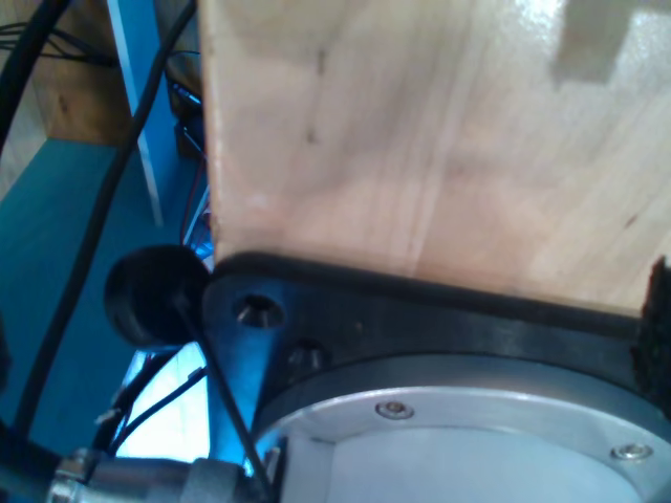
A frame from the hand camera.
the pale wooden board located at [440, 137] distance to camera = 10.2 cm
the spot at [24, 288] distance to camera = 82.3 cm
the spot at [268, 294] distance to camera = 12.6 cm
